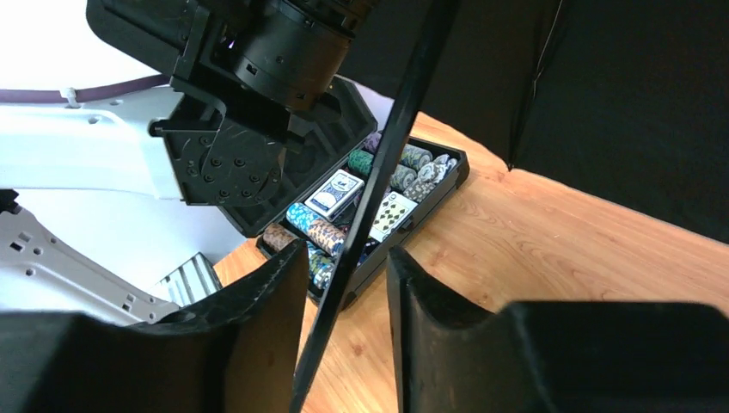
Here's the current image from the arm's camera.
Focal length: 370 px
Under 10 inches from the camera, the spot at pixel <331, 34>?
Yes.
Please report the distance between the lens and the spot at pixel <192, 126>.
8.2 inches.
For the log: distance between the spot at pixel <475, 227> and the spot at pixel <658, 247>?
8.5 inches.
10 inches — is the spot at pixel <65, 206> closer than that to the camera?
No.
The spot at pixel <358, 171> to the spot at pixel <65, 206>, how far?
18.8 inches.
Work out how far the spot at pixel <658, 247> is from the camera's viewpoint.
17.0 inches.
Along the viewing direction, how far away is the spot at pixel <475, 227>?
21.5 inches.
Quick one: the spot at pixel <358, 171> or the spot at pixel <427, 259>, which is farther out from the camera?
The spot at pixel <358, 171>.
